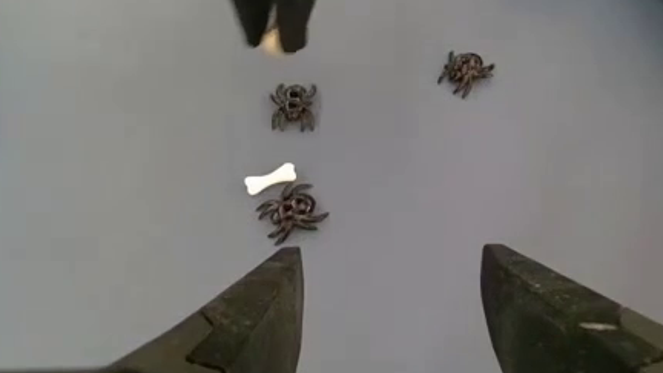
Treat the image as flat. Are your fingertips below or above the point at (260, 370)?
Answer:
above
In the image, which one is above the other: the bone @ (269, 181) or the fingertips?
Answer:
the bone @ (269, 181)
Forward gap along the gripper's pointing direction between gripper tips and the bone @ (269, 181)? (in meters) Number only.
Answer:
0.136
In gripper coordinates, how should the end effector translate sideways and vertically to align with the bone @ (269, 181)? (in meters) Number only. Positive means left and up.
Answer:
[+0.048, -0.026]
